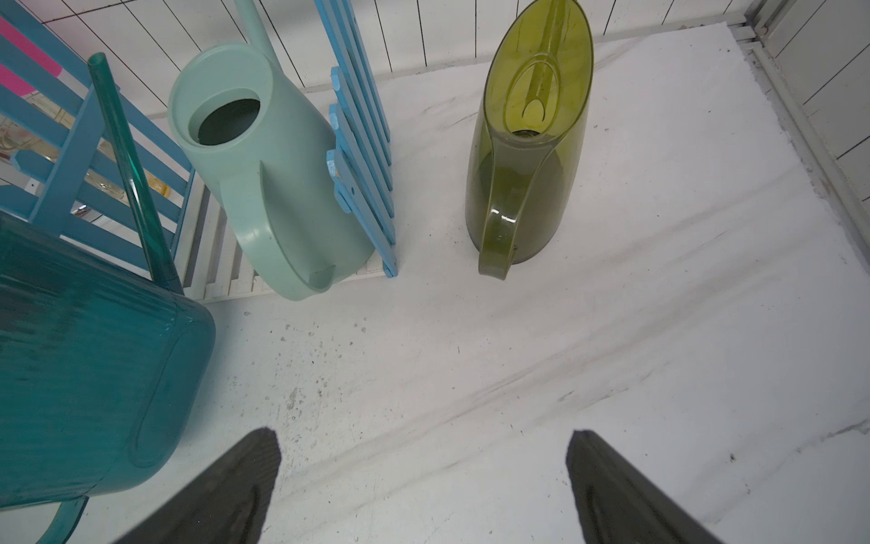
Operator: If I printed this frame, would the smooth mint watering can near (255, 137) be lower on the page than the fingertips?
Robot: No.
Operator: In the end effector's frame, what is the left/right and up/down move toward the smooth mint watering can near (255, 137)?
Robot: The in-plane displacement between the gripper axis and the smooth mint watering can near (255, 137) amounts to 114 millimetres left and 72 millimetres up.
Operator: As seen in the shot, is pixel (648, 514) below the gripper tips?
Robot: Yes.
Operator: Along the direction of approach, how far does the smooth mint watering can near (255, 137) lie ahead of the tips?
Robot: Ignoring sideways offset, the smooth mint watering can near (255, 137) is ahead of the fingertips along the approach axis by 153 millimetres.
